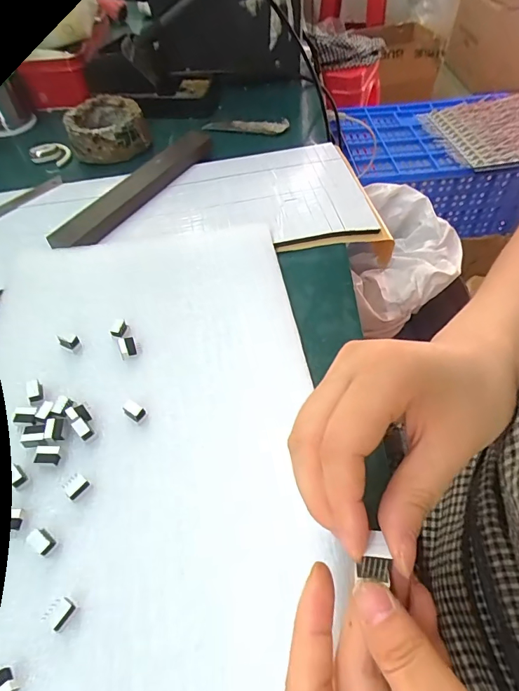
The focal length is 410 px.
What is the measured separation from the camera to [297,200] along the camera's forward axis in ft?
1.29

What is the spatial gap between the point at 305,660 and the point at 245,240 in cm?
28.6

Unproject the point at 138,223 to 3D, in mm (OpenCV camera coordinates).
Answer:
(-110, -111, 377)

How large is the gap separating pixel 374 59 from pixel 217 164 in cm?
116.7

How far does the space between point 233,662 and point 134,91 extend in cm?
58.0

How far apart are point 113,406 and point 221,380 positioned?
0.07m

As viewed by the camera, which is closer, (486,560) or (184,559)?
(184,559)

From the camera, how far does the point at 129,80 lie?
19.48 inches

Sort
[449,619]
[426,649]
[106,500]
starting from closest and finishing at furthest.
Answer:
[426,649], [106,500], [449,619]

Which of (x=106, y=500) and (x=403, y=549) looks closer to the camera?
(x=403, y=549)

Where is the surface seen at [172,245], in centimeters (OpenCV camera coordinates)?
(-7.4, -8.5, 35.3)

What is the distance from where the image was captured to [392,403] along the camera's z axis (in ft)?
0.51

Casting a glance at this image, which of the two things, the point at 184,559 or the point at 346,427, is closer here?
the point at 346,427

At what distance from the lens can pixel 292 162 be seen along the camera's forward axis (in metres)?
0.43

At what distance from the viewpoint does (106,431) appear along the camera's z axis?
0.25 m

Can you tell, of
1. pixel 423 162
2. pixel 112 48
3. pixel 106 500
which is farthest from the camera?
pixel 423 162

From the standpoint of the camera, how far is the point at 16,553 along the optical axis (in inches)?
8.22

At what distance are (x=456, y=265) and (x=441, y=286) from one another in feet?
0.27

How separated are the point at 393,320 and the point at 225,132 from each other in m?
0.41

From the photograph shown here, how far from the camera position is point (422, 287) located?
2.445 ft

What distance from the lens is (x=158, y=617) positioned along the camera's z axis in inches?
7.53

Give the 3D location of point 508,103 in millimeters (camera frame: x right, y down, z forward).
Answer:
(672, -653, 1115)

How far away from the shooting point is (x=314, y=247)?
1.191ft
